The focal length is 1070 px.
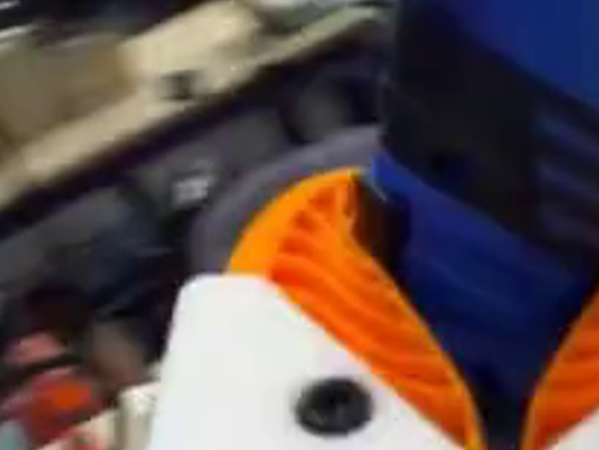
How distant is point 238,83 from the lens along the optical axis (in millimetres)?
2068

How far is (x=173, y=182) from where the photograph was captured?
2679 millimetres

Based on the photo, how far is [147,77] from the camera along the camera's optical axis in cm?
231.0

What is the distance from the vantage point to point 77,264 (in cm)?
259.0

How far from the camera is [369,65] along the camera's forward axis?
7.069 feet

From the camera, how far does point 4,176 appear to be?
80.90 inches

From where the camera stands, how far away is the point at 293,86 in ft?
6.905

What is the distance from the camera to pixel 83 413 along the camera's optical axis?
105.9 centimetres

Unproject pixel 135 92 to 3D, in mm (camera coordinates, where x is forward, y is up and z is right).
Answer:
(2266, 276, -330)

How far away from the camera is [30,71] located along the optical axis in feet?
7.146
